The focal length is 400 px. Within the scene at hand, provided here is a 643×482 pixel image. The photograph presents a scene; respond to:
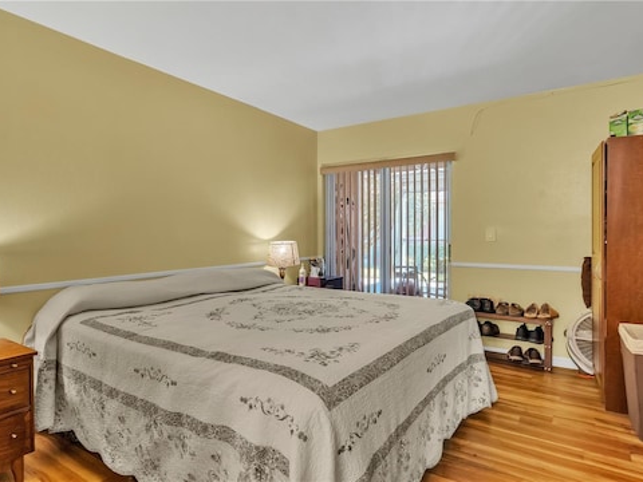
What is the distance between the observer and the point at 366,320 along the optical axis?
218 centimetres

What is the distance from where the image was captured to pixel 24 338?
2.27 m

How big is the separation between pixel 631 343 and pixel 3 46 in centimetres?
400

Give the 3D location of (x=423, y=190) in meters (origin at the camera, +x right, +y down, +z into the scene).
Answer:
(1.07, -0.53, 4.31)

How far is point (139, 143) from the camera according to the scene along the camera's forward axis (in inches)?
117

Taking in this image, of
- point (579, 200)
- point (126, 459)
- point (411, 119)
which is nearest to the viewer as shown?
point (126, 459)

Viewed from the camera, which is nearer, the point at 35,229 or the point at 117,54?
the point at 35,229

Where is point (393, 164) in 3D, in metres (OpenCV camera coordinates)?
(0.77, -0.84, 4.42)

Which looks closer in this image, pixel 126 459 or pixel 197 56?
pixel 126 459

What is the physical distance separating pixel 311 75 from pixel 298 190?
5.43ft

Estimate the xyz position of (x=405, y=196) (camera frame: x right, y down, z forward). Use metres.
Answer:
(0.90, -0.49, 4.40)

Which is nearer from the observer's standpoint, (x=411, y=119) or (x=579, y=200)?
(x=579, y=200)

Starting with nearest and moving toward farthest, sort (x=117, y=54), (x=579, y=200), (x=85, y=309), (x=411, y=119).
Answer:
(x=85, y=309) → (x=117, y=54) → (x=579, y=200) → (x=411, y=119)

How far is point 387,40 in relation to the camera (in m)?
2.66

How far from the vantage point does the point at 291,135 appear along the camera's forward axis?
455 cm

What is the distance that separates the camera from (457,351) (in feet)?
7.70

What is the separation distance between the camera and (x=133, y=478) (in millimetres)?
1820

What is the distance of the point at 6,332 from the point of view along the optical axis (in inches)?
86.7

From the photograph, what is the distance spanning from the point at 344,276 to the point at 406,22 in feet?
9.87

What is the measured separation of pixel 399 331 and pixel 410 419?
405 mm

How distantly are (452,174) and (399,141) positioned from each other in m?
0.69

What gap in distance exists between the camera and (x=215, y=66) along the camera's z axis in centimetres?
297

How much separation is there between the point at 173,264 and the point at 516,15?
291 cm
